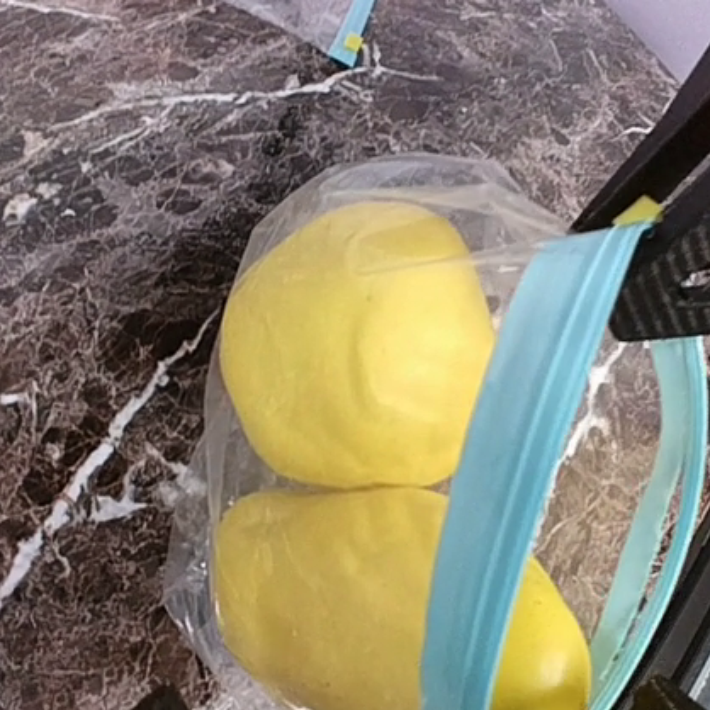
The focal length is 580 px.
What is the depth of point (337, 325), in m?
0.120
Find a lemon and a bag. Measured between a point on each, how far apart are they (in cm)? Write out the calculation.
Lemon: pixel (355, 347), depth: about 11.9 cm
Bag: pixel (432, 415), depth: about 12.2 cm
Difference across the image: about 2.1 cm
Depth difference = 12.2 - 11.9 = 0.3 cm
Distance = sqrt(difference across the image^2 + depth difference^2) = sqrt(2.1^2 + 0.3^2) = 2.1 cm
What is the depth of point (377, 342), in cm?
11.8
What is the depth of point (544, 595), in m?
0.112
